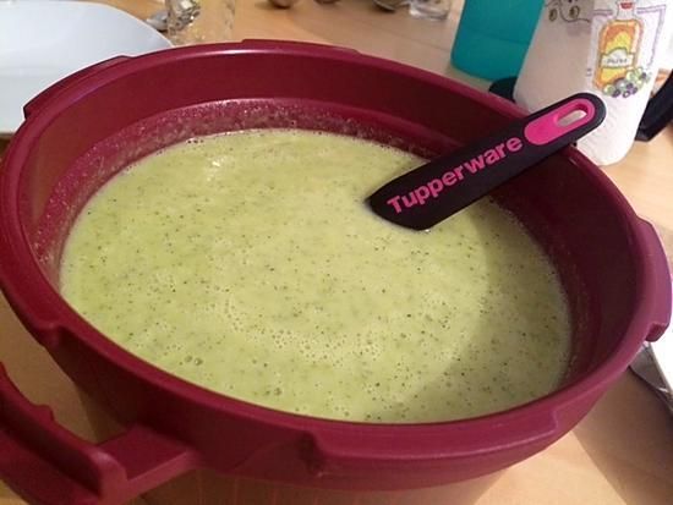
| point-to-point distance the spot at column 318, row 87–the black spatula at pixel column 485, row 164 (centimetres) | 8 |
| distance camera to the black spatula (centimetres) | 59 |
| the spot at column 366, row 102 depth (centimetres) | 63 |
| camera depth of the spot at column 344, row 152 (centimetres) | 64 |
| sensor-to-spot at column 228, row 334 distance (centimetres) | 54 |
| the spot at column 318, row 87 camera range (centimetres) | 62 |
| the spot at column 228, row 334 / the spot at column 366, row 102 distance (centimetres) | 14 |
